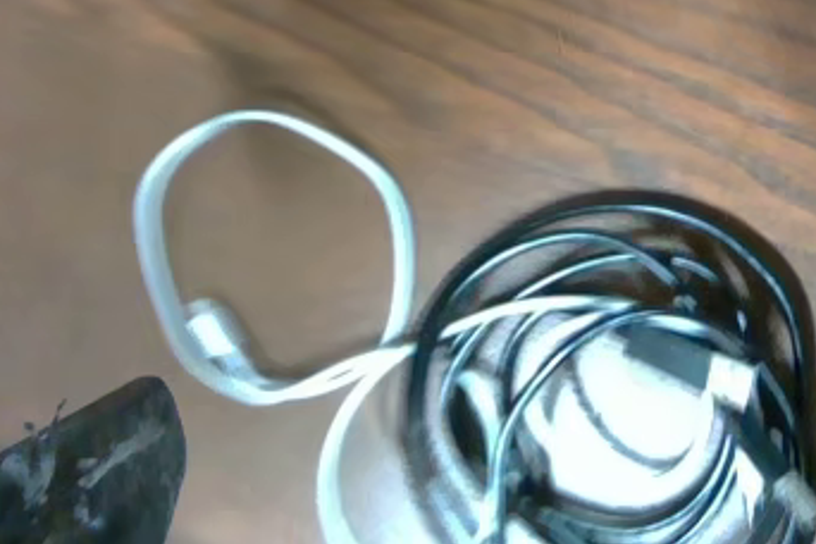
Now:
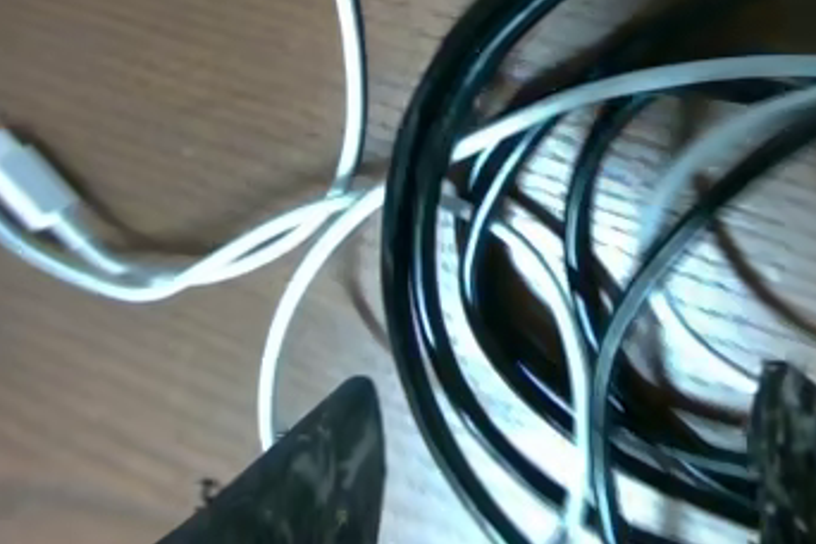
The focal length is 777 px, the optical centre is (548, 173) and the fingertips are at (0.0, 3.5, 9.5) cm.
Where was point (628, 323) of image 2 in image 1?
[515, 422]
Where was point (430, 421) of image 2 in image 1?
[419, 486]
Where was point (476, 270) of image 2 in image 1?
[449, 400]
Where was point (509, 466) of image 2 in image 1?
[456, 514]
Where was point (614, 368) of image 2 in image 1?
[514, 456]
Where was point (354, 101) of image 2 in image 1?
[400, 302]
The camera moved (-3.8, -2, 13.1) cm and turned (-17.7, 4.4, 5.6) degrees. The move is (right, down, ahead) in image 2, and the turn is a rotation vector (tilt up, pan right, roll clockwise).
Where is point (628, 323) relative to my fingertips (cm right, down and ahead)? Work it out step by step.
In image 1: (515, 422)
Lens distortion: small
With the camera's turn undone = (515, 422) rotated by (17.7, -4.4, -5.6) degrees = (470, 180)
Parallax in x = 470 − 628 = -158 px
Pixels from centre = 470 − 548 = -78 px
Depth = (focal length × move right − pixels from centre × move ahead) / parallax = (777 × (-3.8) − (-78) × 13.1) / (-158) = (-2952.6 − (-1021.8)) / (-158) = -1930.8 / (-158) = 12.2 cm
Right of the camera = (x − centre x) × depth / focal length = (628 − 548) × 12.2 / 777 = 1.3 cm
Down from the camera = (y − centre y) × depth / focal length = (323 − 173) × 12.2 / 777 = 2.4 cm
From the fingertips = (right, down, depth) − fingertips = (1.3, 2.4, 12.2) − (0.0, 3.5, 9.5) = (1.3, -1.1, 2.7) cm
Between the fingers? no
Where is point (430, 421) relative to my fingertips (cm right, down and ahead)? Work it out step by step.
In image 1: (419, 486)
Lens distortion: small
With the camera's turn undone = (419, 486) rotated by (17.7, -4.4, -5.6) degrees = (386, 246)
Parallax in y = 246 − 421 = -175 px
Pixels from centre = 246 − 173 = 73 px
Depth = (focal length × move down − pixels from centre × move ahead) / parallax = (777 × (-2) − 73 × 13.1) / (-175) = (-1554 − 956.3) / (-175) = -2510.3 / (-175) = 14.3 cm
Right of the camera = (x − centre x) × depth / focal length = (430 − 548) × 14.3 / 777 = -2.2 cm
Down from the camera = (y − centre y) × depth / focal length = (421 − 173) × 14.3 / 777 = 4.6 cm
From the fingertips = (right, down, depth) − fingertips = (-2.2, 4.6, 14.3) − (0.0, 3.5, 9.5) = (-2.2, 1.1, 4.8) cm
Between the fingers? no
